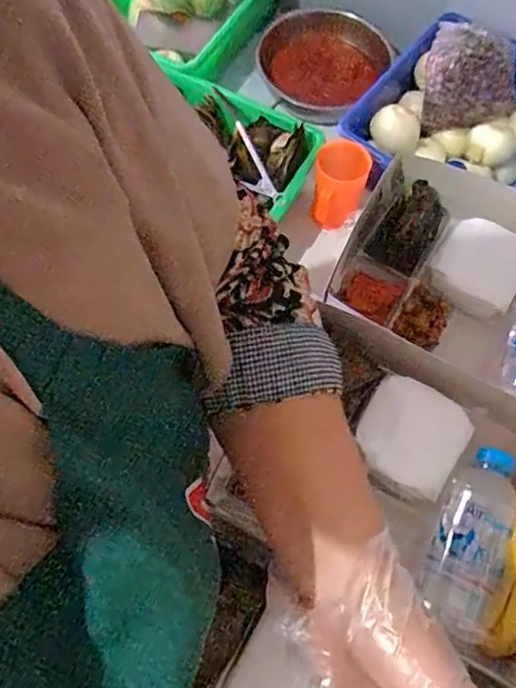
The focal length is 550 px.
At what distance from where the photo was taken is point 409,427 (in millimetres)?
499

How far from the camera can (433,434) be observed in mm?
489

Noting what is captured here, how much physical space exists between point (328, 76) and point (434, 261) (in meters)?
0.64

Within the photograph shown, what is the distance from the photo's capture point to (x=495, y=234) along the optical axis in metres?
0.55

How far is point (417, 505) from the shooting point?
1.560 ft

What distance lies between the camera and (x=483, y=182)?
55.6 cm

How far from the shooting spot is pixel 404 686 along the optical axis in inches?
10.66

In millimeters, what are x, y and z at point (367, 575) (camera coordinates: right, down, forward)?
(56, 117, 286)

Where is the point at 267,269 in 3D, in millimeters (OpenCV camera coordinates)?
(6, -46, 332)

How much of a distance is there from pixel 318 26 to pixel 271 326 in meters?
0.87

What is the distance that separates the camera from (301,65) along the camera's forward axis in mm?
1025

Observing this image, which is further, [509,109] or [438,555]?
[509,109]

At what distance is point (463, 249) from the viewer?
0.56 metres

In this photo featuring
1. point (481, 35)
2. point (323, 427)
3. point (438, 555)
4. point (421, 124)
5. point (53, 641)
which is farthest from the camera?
point (421, 124)

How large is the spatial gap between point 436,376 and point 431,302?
0.290ft

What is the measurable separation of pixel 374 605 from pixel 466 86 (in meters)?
0.81

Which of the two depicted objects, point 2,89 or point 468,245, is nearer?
point 2,89

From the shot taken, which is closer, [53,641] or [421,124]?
[53,641]

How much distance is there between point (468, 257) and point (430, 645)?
1.272 feet

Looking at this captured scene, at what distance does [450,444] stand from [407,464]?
4.2cm

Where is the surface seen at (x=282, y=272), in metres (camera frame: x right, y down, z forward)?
(0.015, -0.045, 0.336)

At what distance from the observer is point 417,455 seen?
48.9 cm

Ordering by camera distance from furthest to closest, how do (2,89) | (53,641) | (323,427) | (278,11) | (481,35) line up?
(278,11) > (481,35) > (323,427) > (53,641) > (2,89)
